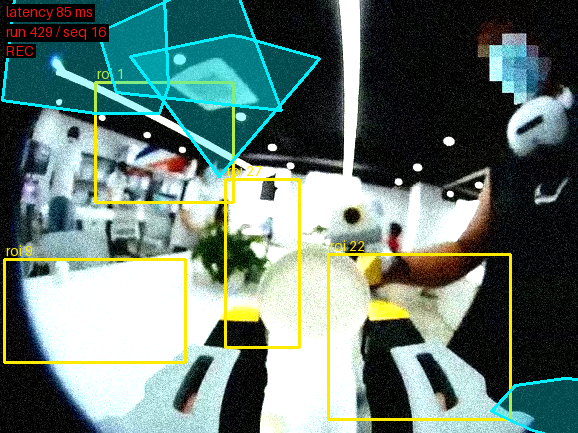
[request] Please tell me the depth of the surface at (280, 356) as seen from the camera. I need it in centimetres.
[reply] 45 cm.
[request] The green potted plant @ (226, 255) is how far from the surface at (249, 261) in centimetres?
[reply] 14 cm.
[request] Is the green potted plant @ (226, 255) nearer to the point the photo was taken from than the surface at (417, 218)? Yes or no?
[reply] Yes.
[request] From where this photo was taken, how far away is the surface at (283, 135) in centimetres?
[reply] 398 cm.
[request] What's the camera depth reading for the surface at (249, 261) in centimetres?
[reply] 83 cm.
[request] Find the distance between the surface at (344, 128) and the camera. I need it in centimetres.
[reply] 322 cm.
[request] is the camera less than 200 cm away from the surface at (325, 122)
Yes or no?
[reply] No.
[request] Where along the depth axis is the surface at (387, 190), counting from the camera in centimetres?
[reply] 542 cm.
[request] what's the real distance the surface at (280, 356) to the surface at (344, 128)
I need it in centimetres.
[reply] 356 cm.
